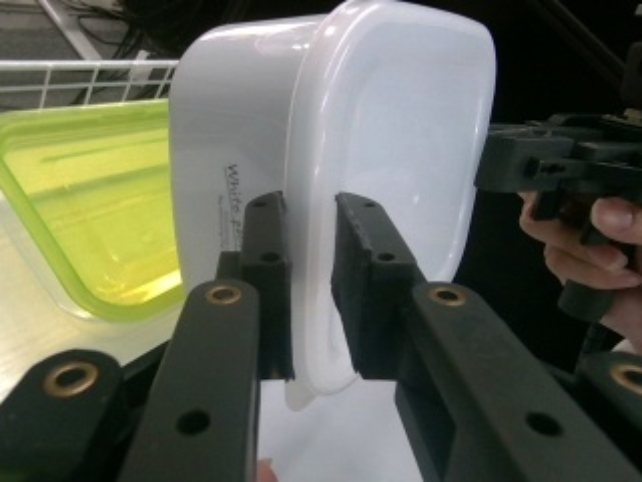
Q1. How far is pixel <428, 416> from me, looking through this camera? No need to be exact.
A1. 3 in

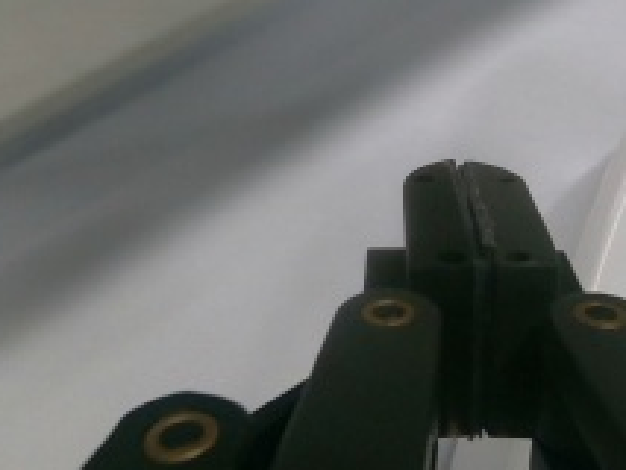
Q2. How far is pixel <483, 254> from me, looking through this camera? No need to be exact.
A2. 3 in

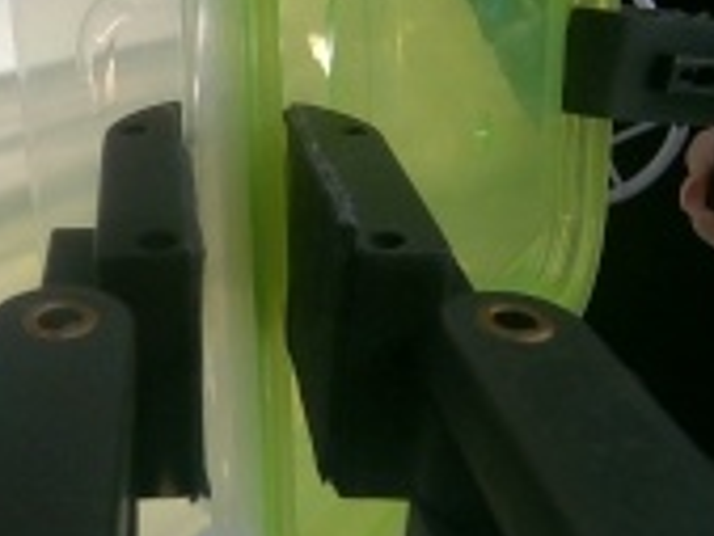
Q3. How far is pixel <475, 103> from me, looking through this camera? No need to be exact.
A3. 8 in

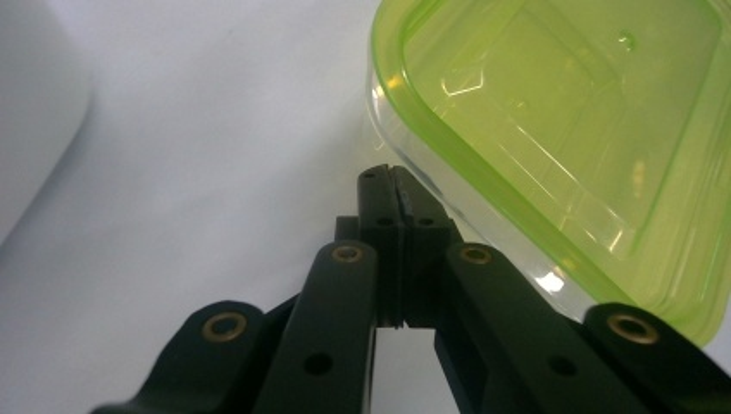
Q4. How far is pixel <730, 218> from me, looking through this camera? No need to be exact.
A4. 7 in

